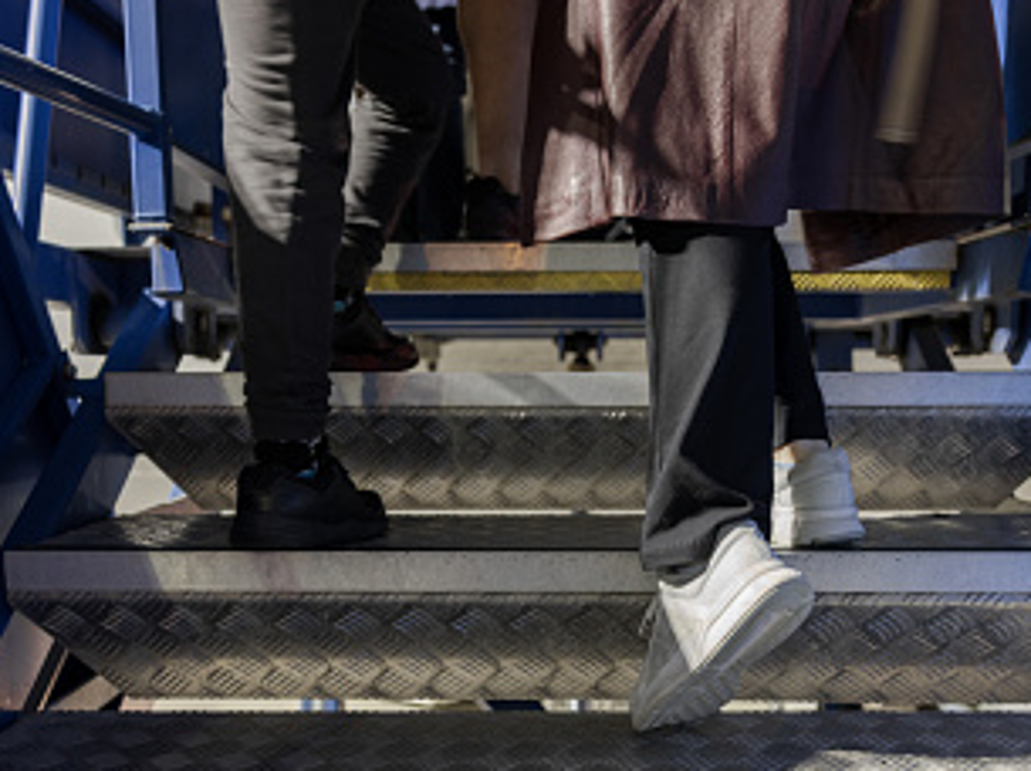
### Which is nearer to us in this shot, the white sneaker located at column 718, row 630 or the black sneaker located at column 302, row 508?
The nearer one is the white sneaker.

### The black sneaker located at column 302, row 508 less wide than 0.5 feet?
yes

### I'm trying to figure out if the stair step nosing located at column 596, row 576 or the yellow caution stripe located at column 633, row 278 is closer to the camera. Which?
The stair step nosing is nearer.

